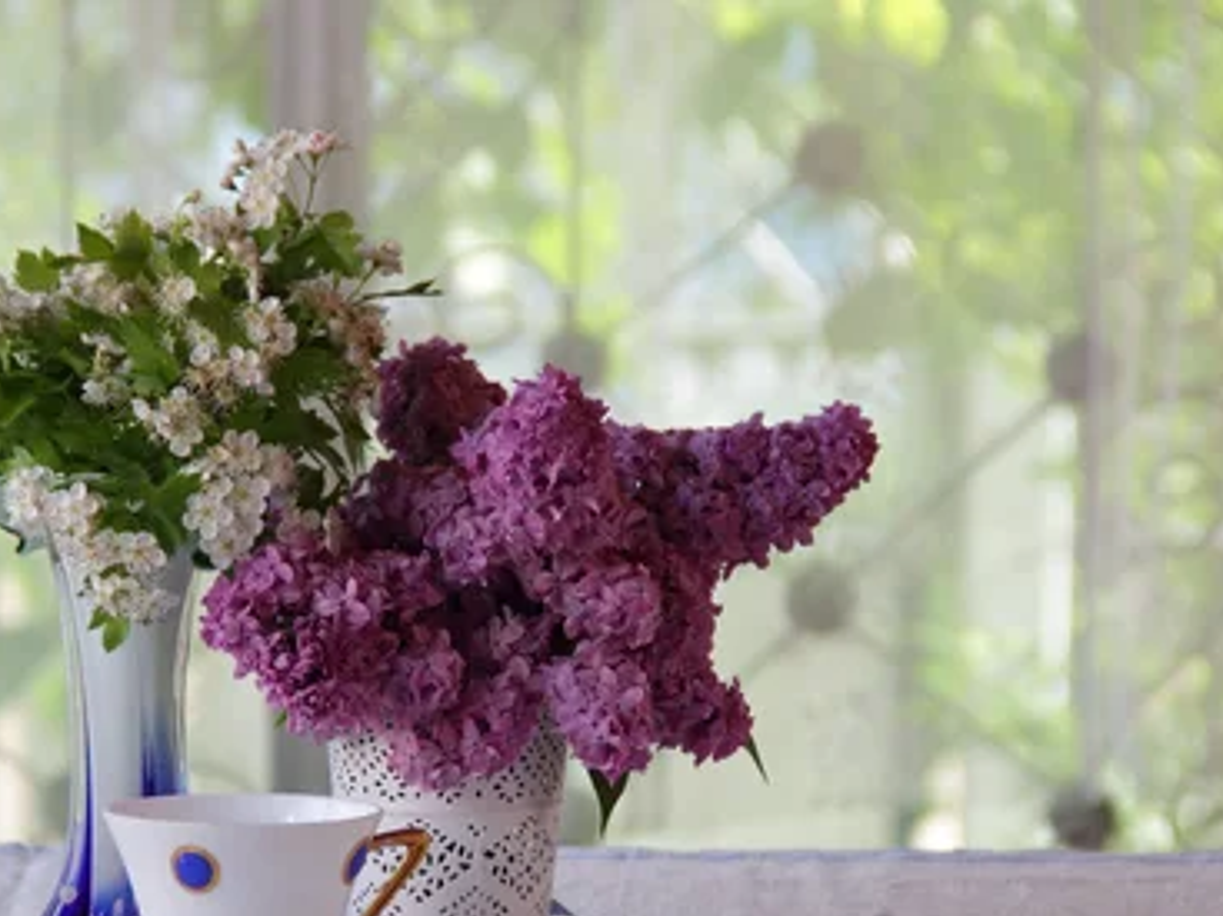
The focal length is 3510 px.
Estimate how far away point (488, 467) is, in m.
1.487
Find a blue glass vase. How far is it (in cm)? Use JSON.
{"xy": [101, 777], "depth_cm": 153.5}
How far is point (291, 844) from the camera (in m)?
1.408
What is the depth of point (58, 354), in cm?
149.8
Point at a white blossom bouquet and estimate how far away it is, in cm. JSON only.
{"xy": [154, 381], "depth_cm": 147.5}
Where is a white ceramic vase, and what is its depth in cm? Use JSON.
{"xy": [464, 874], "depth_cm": 154.9}
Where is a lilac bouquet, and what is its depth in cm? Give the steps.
Location: (528, 574)
Edges: (214, 647), (861, 481)
Size in pixels = sqrt((861 - 214)**2 + (647 - 481)**2) = 668 px
Physical size ~ 28.7 cm
Distance from the camera = focal length * physical size / size in pixels = 3510 * 28.7 / 668 = 150.8 cm
